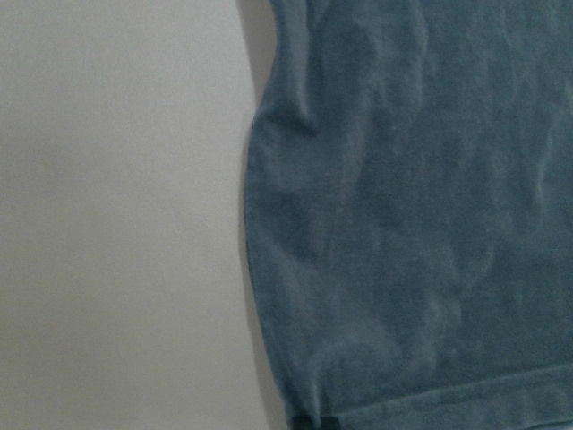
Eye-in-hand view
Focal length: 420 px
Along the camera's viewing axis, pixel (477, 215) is 0.187 m out.
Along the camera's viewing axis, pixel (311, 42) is 0.180 m out.
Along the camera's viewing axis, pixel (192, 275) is 0.160 m out.
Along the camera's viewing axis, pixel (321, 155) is 0.173 m out.
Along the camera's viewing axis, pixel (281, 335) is 0.164 m out.
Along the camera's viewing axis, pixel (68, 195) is 0.156 m out.
